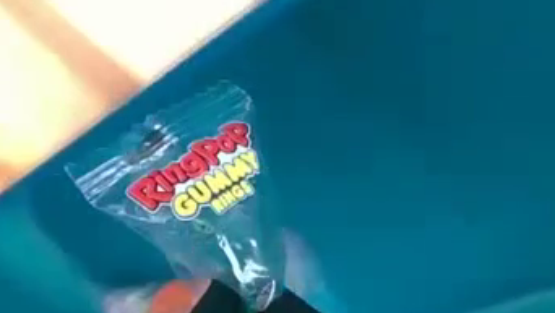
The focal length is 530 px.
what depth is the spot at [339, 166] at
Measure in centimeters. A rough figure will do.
14
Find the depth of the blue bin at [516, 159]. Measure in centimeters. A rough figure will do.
14
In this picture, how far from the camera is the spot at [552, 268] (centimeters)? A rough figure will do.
15
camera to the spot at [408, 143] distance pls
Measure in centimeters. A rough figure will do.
14
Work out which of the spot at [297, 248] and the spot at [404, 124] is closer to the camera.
spot at [404, 124]
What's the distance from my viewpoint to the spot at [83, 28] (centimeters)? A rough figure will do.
13
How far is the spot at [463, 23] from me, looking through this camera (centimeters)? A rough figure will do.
12
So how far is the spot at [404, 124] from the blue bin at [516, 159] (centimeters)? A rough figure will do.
3
